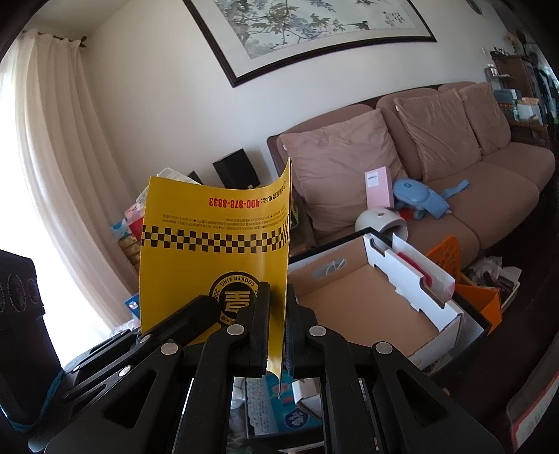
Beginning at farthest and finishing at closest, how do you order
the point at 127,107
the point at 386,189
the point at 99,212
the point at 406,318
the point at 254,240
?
the point at 127,107 > the point at 99,212 > the point at 386,189 > the point at 406,318 > the point at 254,240

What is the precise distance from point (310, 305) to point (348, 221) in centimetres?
62.2

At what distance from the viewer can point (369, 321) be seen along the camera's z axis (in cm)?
27.4

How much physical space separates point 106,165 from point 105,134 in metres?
0.296

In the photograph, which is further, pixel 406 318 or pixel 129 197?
pixel 129 197

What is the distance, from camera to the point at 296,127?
1037mm

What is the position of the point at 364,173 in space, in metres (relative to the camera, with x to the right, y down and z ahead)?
(0.409, -0.266, 0.892)

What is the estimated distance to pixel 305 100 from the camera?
1095 millimetres

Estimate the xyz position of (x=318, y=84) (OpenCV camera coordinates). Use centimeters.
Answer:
(26.5, -88.7, 105.2)

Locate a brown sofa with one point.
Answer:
(471,167)

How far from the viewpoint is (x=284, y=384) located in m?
0.250

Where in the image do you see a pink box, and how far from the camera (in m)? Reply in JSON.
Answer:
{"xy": [377, 186], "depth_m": 0.812}

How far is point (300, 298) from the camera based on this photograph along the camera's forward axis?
392 millimetres

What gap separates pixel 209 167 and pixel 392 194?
101.7 cm

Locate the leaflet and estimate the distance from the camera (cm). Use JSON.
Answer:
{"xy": [217, 240], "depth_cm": 13.1}

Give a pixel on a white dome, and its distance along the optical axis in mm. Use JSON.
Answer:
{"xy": [380, 218], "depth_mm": 674}

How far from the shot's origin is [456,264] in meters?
0.520

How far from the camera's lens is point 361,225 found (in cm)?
75.1

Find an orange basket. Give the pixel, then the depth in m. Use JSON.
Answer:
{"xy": [450, 258], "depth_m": 0.514}

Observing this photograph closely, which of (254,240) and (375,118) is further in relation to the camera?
(375,118)

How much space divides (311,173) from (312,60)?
2.541 feet

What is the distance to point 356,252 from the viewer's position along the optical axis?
1.260ft
